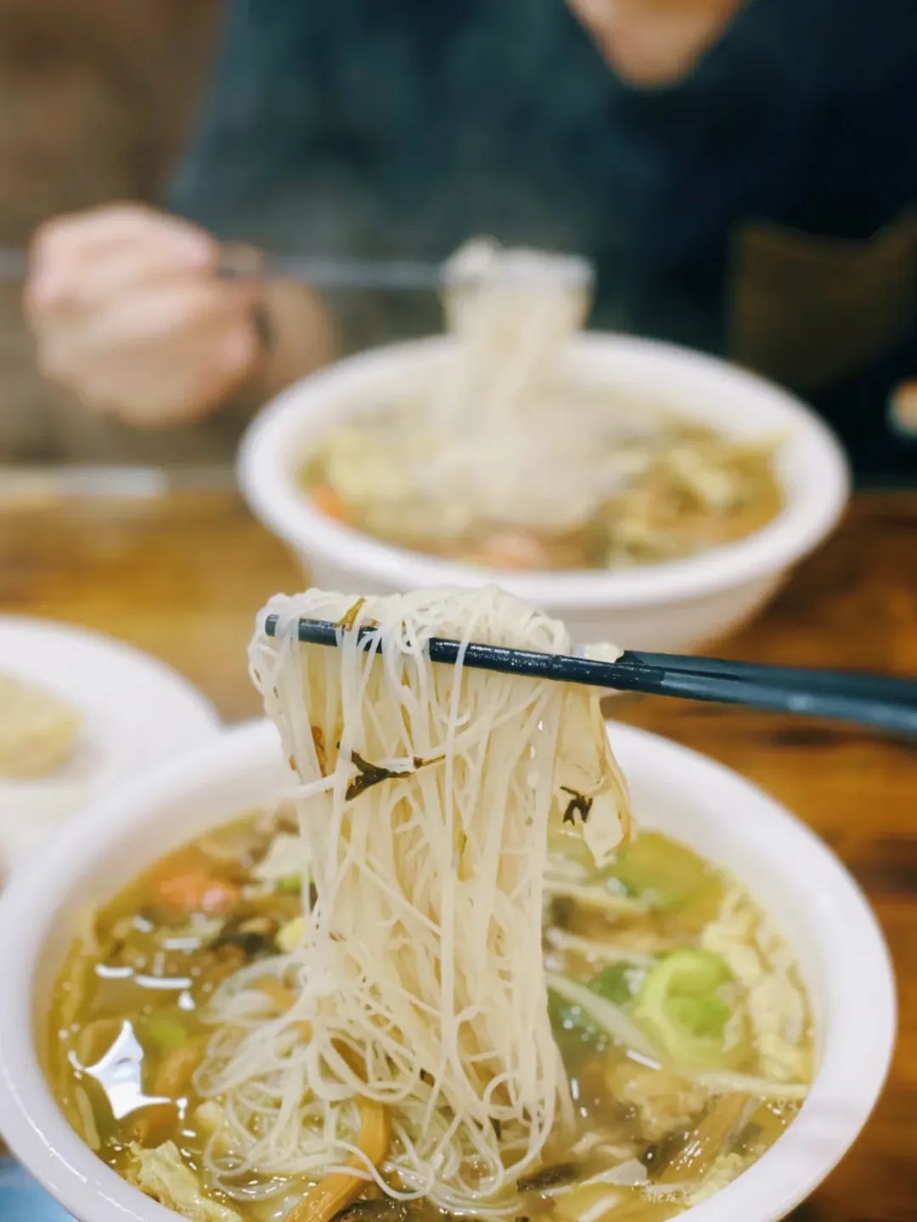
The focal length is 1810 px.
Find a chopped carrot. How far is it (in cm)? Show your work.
Position in the image: (199, 892)
Opposite edges: (157, 886), (239, 897)
Apparent size = √((239 - 157)² + (897 - 886)²) = 83 px
Real size ≈ 2.2 cm
Distance from the camera = focal length × real size / apparent size = 1810 × 2.2 / 83 = 48.0 cm
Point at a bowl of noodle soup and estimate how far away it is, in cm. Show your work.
Position in the image: (547, 469)
Opposite edges: (244, 440), (845, 499)
Apparent size = √((845 - 244)² + (499 - 440)²) = 604 px
Real size ≈ 21.9 cm
Distance from the camera = focal length × real size / apparent size = 1810 × 21.9 / 604 = 65.6 cm
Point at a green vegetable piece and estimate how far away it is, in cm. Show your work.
Position in the image: (688, 1008)
Opposite edges: (672, 951), (703, 1068)
Apparent size = √((703 - 672)² + (1068 - 951)²) = 121 px
Real size ≈ 3.0 cm
Distance from the camera = focal length × real size / apparent size = 1810 × 3.0 / 121 = 44.9 cm
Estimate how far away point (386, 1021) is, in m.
0.43
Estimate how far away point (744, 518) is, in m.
0.64
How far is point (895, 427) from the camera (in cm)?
75.4
